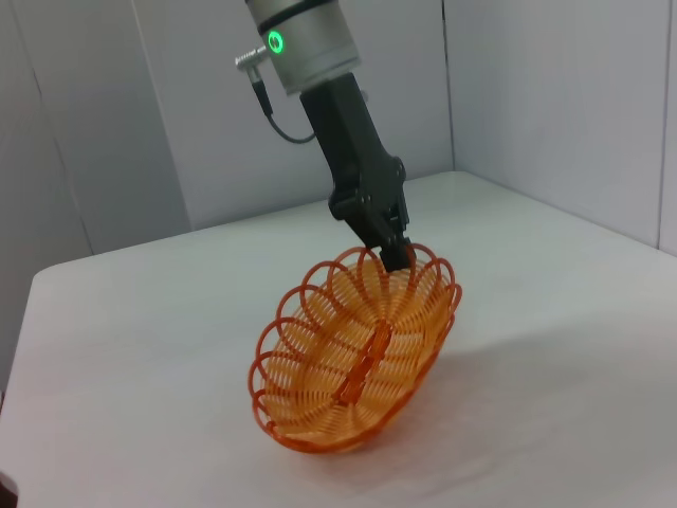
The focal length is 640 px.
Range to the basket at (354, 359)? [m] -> Around 0.461 m
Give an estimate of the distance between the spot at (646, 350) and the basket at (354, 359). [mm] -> Around 209 mm
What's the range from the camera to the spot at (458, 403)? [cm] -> Around 43.8 cm
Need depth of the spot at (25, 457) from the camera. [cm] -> Around 44.9 cm
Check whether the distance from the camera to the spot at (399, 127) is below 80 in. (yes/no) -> Yes
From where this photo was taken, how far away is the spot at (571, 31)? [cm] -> Around 63.7 cm
